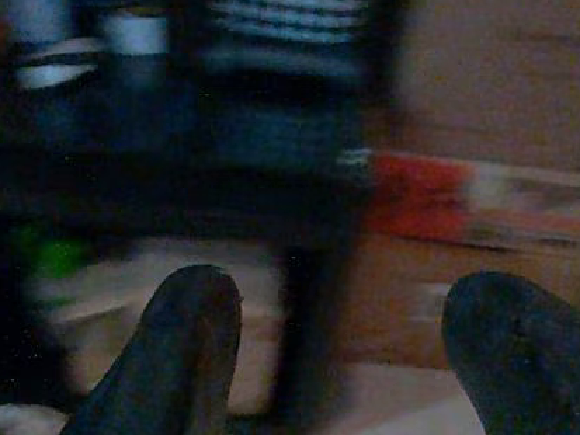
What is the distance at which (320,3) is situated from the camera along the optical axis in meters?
0.735

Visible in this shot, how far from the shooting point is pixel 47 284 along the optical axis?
0.876 m

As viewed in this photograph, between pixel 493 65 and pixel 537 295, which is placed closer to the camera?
pixel 537 295

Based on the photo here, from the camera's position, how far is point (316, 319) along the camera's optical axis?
75.2 centimetres

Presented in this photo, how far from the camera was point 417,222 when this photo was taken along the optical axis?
2.896ft

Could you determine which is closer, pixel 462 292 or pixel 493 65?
pixel 462 292

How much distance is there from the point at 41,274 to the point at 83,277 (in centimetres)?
9.5

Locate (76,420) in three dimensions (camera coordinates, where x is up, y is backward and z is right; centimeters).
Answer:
(-2.2, -6.1, -2.3)

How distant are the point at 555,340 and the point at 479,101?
31.05 inches

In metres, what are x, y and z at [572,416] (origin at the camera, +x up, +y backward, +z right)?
(-0.022, -0.062, 0.032)

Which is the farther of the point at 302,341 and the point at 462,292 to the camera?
the point at 302,341

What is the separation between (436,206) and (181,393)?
33.01 inches

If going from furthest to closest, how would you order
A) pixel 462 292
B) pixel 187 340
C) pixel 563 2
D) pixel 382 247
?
pixel 382 247 → pixel 563 2 → pixel 462 292 → pixel 187 340

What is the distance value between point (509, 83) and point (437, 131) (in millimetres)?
115

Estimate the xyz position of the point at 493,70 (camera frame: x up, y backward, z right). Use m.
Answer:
(0.197, -0.772, 0.275)

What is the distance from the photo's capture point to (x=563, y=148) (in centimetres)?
83.2

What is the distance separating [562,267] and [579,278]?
0.039 m

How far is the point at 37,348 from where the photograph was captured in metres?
0.929

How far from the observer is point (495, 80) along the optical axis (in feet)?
2.568

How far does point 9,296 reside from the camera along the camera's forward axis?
35.27 inches

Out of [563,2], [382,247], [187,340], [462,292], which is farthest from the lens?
[382,247]

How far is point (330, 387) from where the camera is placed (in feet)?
3.265

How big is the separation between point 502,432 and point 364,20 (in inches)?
29.15
